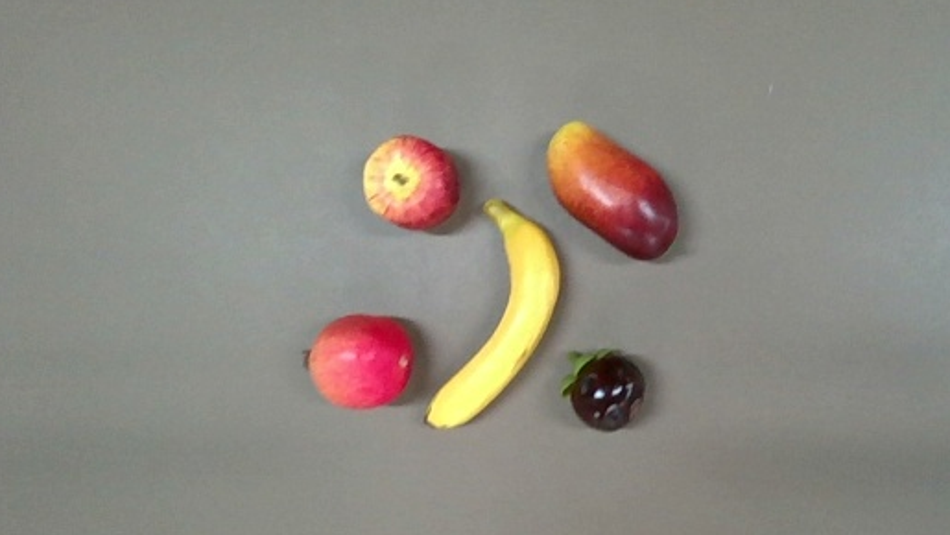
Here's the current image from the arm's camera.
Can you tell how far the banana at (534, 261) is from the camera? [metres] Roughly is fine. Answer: 0.56 metres
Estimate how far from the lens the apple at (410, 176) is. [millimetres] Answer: 529 millimetres
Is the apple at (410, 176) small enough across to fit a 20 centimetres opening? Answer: yes
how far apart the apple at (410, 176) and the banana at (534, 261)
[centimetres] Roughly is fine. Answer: 11 centimetres
